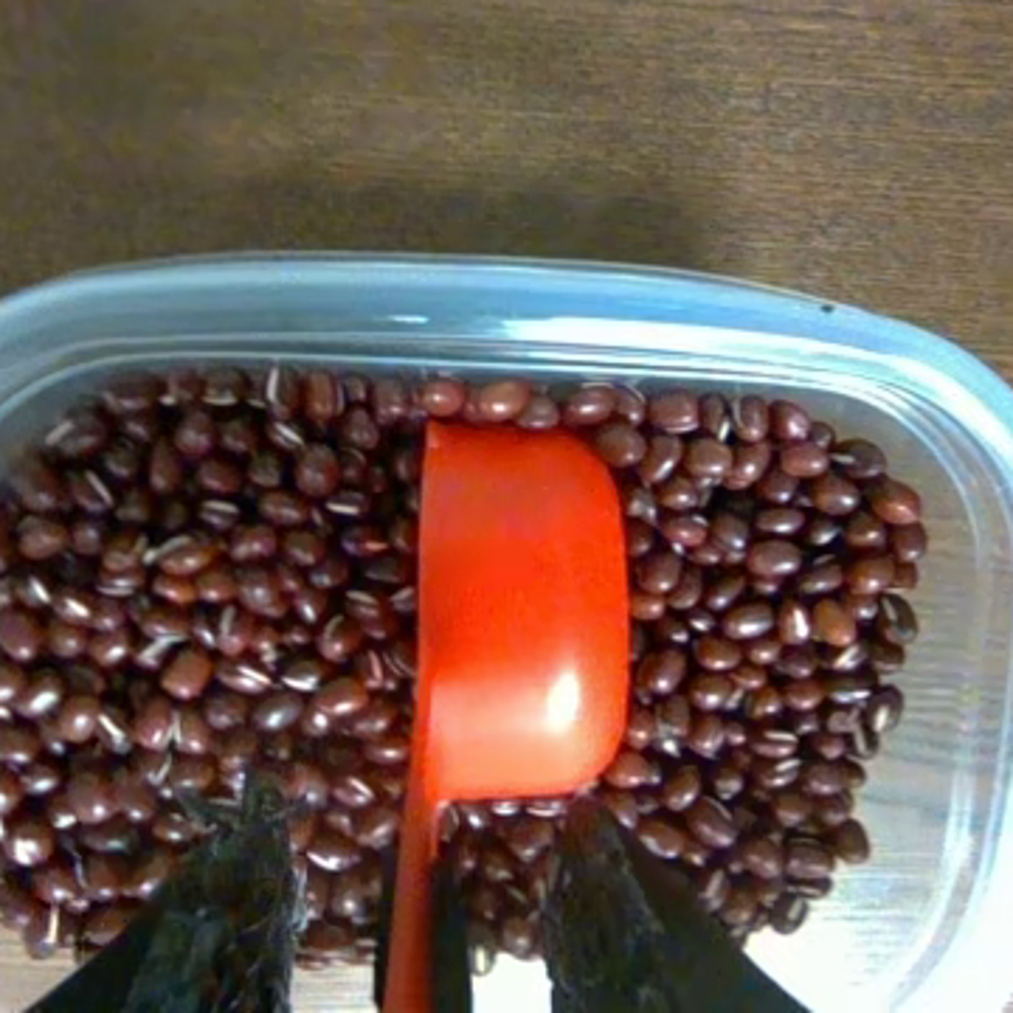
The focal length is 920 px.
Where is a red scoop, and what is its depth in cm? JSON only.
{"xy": [521, 620], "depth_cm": 11.8}
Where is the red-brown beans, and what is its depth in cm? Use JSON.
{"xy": [189, 648], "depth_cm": 13.1}
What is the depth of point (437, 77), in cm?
17.5
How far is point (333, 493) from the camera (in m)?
0.131
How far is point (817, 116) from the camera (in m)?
0.183
